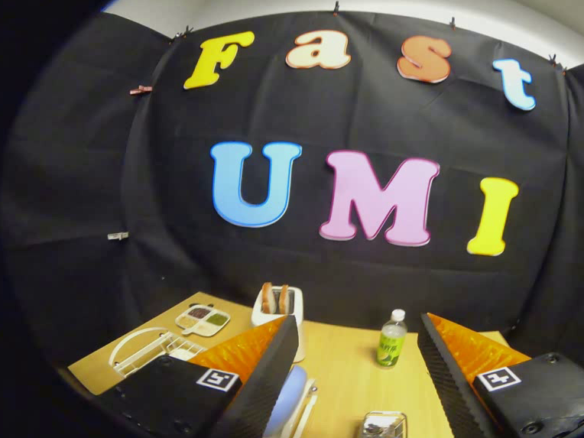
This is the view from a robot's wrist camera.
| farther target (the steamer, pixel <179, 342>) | No steamer visible. |
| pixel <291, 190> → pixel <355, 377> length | 62.9 centimeters. |
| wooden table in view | 1. |
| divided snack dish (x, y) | <202, 319> |
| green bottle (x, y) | <391, 342> |
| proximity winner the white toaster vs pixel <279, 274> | The white toaster. |
